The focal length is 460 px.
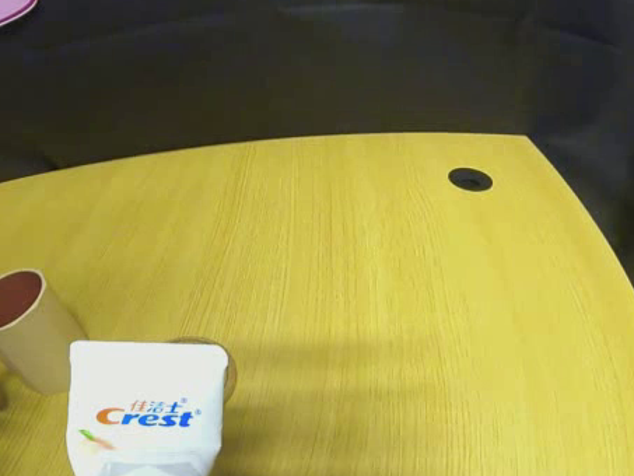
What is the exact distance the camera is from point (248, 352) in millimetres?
358

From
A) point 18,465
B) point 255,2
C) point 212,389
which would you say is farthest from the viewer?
point 255,2

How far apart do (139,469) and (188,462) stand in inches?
0.58

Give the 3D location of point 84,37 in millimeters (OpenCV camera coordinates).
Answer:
(-276, -329, 503)

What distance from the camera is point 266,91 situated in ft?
1.99

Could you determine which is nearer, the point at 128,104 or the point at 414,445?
the point at 414,445

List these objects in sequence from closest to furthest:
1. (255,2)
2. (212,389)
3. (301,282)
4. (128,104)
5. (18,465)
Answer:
(212,389) < (18,465) < (301,282) < (255,2) < (128,104)

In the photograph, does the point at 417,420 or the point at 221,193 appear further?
the point at 221,193

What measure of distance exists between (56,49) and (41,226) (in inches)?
11.98

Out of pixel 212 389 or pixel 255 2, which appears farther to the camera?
pixel 255 2

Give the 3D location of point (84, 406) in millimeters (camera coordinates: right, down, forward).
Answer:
(-67, 57, 111)

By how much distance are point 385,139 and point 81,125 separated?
465 millimetres

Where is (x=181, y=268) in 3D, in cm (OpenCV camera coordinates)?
(-14.3, 3.6, 45.9)

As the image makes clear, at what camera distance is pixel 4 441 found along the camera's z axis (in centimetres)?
27.3

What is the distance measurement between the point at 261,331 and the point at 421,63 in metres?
0.45

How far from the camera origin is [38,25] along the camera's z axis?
0.47 m

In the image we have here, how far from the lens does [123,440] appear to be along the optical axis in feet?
0.35

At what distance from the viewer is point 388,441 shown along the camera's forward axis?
28.3 centimetres

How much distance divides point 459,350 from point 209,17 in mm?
502

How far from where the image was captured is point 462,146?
62.2cm

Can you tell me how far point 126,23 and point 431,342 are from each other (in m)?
0.54

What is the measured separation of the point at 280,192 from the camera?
0.56 meters

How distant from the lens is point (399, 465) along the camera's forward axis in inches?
10.52
